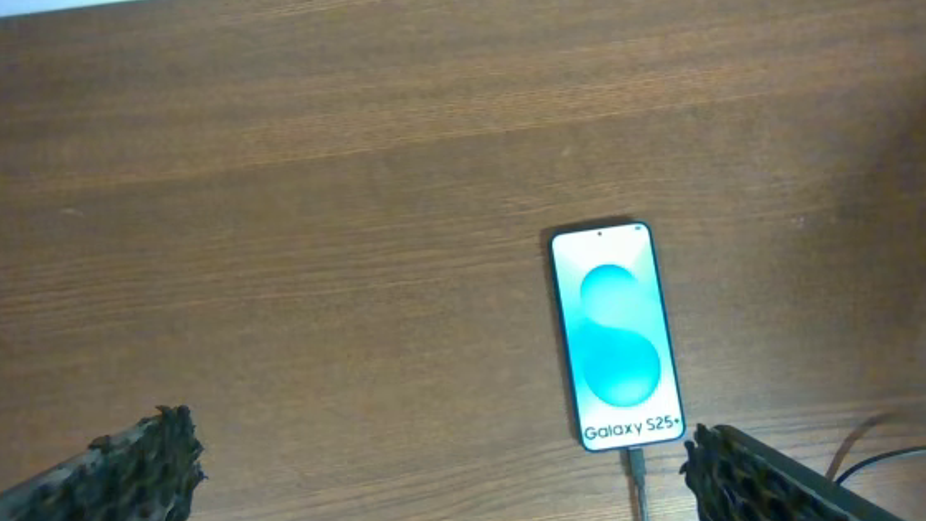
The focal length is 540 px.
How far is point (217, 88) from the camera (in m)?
0.42
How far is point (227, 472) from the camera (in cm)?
38.6
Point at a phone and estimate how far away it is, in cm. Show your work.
Position in the image: (606, 267)
Edges: (597, 228), (635, 445)
Size in pixels = sqrt((635 - 597)^2 + (445 - 228)^2) = 220 px
Physical size: about 15.8 cm
Depth = focal length * physical size / size in pixels = 540 * 15.8 / 220 = 38.8 cm
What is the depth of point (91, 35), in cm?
42.5
